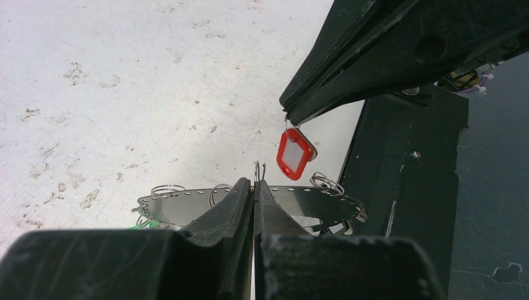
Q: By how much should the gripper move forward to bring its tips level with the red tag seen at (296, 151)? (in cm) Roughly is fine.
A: Looks like 2 cm.
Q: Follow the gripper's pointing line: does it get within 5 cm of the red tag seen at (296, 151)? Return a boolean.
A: true
